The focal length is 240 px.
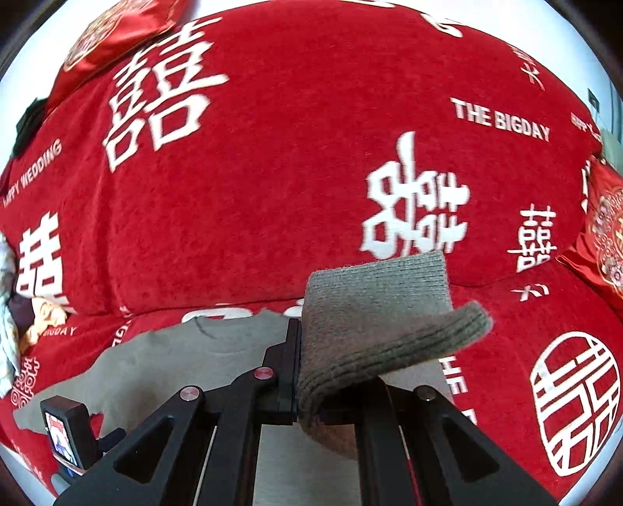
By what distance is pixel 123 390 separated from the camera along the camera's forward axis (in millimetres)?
259

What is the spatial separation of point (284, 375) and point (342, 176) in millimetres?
269

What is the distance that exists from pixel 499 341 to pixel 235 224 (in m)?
0.45

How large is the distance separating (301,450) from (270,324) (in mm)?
194

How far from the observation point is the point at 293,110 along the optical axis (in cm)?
26.1

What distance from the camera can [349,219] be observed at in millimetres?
313

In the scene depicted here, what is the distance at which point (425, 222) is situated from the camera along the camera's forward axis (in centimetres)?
31.7

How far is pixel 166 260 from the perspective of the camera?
33.0 centimetres

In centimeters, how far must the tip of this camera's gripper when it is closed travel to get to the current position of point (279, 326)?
22.9

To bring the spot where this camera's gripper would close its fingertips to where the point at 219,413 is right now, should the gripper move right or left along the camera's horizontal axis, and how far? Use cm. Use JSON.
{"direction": "left", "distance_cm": 2.9}

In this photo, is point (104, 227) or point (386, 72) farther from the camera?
point (104, 227)

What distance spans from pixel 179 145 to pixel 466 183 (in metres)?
0.43

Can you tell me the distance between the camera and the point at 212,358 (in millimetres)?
319

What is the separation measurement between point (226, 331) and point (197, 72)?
402mm

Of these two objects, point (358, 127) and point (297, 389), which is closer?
point (297, 389)

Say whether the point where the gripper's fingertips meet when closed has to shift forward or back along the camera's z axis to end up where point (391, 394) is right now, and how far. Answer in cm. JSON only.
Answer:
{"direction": "back", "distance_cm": 5.7}

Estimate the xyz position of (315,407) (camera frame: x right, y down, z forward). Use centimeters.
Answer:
(0.3, 4.8, 7.1)

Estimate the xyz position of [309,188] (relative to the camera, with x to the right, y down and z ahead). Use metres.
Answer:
(0.005, -0.099, 0.298)

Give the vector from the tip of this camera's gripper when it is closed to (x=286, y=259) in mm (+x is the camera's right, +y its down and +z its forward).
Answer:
(-28, -45, 207)

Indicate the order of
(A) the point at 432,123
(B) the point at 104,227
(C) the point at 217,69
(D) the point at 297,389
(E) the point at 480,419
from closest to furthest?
(D) the point at 297,389, (E) the point at 480,419, (C) the point at 217,69, (A) the point at 432,123, (B) the point at 104,227

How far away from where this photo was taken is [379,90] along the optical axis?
25.3 centimetres

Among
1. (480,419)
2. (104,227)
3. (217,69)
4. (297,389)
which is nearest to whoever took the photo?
(297,389)

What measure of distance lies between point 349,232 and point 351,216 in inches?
0.90

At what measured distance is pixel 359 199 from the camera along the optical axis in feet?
1.00

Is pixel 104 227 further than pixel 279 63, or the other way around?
pixel 104 227

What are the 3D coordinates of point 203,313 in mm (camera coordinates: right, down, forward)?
(-189, 90, 409)

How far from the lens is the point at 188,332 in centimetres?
36.3
